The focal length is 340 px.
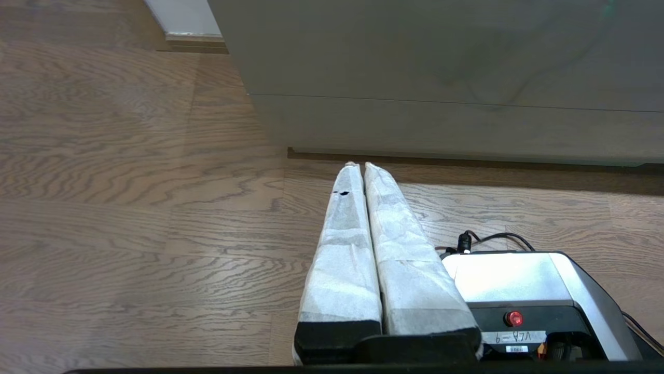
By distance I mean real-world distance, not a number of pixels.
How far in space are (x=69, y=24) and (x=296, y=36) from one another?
1127 mm

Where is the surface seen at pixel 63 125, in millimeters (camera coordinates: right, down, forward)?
(-834, -207, 1040)

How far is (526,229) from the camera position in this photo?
36.25 inches

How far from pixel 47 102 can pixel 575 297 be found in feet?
4.934

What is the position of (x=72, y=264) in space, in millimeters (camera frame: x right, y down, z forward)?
(-714, 198, 924)

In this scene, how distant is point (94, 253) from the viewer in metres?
0.930

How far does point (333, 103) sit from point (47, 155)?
3.047 ft

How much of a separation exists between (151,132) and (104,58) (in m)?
0.333

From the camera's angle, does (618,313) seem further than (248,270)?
No

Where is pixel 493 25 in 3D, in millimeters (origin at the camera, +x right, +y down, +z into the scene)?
(219, -227, 459)

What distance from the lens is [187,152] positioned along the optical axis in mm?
1012

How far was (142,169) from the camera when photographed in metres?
0.998

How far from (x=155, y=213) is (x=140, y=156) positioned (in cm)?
18.8

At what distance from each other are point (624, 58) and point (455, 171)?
0.484 meters

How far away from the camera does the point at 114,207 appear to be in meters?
0.965

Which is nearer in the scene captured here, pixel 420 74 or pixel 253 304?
pixel 420 74

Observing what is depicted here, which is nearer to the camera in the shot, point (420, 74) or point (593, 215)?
point (420, 74)

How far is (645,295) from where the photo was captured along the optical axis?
879mm

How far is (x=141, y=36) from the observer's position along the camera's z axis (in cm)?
113.4

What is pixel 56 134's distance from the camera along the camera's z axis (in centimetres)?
103.1

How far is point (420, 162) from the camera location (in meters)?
0.970
